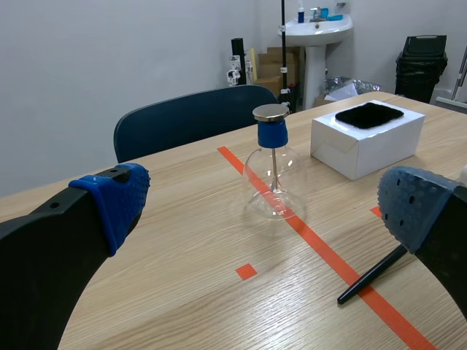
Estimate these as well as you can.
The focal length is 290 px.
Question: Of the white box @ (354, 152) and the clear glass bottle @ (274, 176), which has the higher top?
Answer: It's the clear glass bottle.

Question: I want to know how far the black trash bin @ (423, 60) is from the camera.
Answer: Around 203.2 centimetres.

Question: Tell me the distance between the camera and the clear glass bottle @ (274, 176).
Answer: I'd estimate 38.1 centimetres.

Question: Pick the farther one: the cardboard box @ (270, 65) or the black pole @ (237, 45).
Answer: That's the cardboard box.

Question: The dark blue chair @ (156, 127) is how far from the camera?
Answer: Estimated at 67.5 centimetres.

